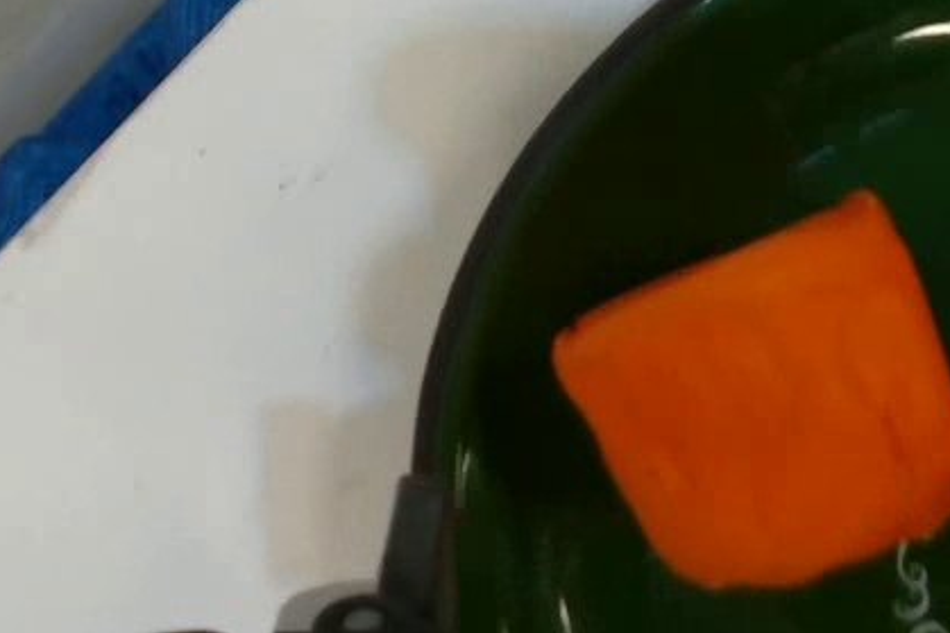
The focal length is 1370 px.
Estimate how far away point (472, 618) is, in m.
0.247
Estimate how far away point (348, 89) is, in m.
0.279
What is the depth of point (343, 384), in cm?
27.6
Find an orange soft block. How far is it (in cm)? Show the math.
Location: (765, 395)
Edge pixels: (618, 485), (940, 344)
Span in pixels = sqrt((940 - 618)^2 + (485 - 344)^2) = 352 px
Physical span ≈ 5.3 cm
Depth = focal length * physical span / span in pixels = 1370 * 5.3 / 352 = 20.6 cm
